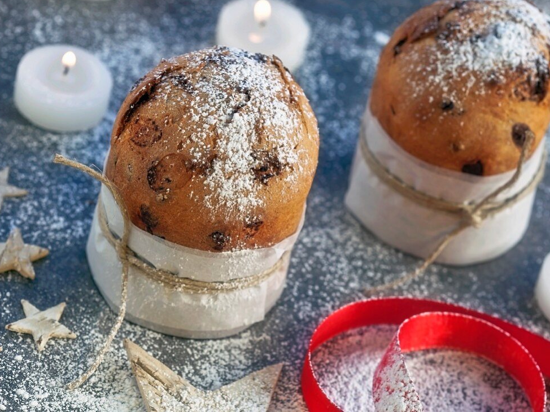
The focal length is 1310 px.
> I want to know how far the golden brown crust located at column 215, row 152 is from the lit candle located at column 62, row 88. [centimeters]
13.7 centimeters
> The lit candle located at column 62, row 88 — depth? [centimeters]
59.0 centimeters
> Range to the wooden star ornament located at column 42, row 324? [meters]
0.510 meters
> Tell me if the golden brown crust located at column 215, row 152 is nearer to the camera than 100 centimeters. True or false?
True
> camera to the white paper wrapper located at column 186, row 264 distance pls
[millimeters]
500 millimeters
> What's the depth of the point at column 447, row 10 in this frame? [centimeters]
56.2 centimeters
